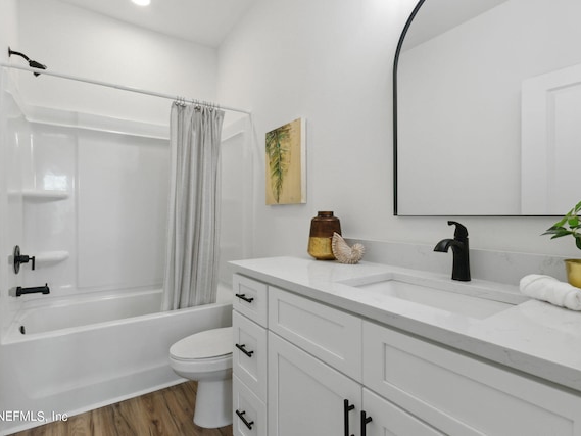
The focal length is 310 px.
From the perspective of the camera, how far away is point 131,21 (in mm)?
2617

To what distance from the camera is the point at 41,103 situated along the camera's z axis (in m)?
2.28

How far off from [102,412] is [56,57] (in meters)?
2.50

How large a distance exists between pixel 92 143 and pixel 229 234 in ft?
4.32

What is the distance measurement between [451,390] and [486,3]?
3.98 ft

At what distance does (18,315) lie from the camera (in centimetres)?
199

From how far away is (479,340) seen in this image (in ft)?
1.82

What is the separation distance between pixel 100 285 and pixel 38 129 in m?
1.28

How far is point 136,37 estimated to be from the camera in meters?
2.67

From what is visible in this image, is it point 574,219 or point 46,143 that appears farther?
point 46,143

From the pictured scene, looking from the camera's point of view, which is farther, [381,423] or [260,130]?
[260,130]

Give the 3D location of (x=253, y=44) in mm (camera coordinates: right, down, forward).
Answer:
(-289, -1346, 2407)

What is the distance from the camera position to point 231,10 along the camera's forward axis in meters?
2.49

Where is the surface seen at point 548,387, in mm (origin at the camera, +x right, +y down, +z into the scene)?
(392, 258, 485)

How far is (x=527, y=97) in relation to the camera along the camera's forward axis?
0.97 m

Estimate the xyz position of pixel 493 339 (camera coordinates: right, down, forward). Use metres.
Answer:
(0.35, 0.21, 0.55)

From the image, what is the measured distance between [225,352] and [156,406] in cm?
59

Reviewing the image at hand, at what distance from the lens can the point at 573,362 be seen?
47 centimetres

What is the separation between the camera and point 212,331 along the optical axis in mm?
1873

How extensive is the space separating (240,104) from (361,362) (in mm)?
2343

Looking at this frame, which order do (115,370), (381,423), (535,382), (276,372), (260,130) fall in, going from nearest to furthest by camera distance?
(535,382) → (381,423) → (276,372) → (115,370) → (260,130)

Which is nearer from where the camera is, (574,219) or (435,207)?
(574,219)

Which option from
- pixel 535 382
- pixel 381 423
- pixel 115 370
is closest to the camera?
pixel 535 382
